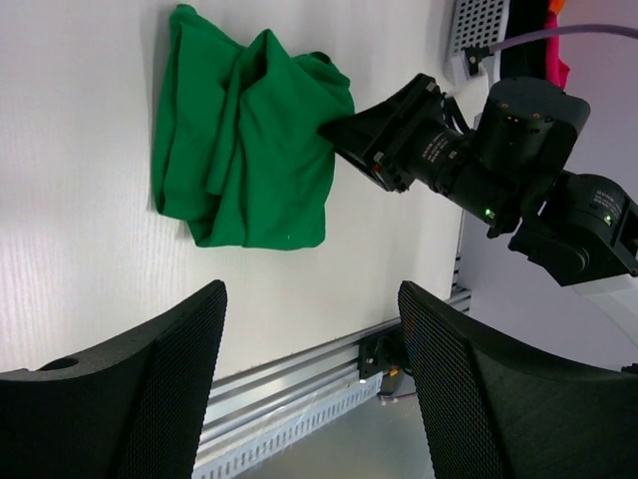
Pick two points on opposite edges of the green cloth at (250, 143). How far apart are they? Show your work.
True size ≈ 20.1 cm
Edge pixels: (237, 245), (266, 30)
Apparent size = √((266 − 237)² + (245 − 30)²) = 217 px
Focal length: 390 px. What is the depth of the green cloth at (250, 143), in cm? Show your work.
Distance from the camera = focal length × true size ÷ apparent size = 390 × 20.1 ÷ 217 = 36.1 cm
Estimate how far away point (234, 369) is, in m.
0.446
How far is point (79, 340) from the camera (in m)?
0.323
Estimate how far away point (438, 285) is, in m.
0.782
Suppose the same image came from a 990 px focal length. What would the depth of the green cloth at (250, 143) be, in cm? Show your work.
Distance from the camera = focal length × true size ÷ apparent size = 990 × 20.1 ÷ 217 = 91.7 cm
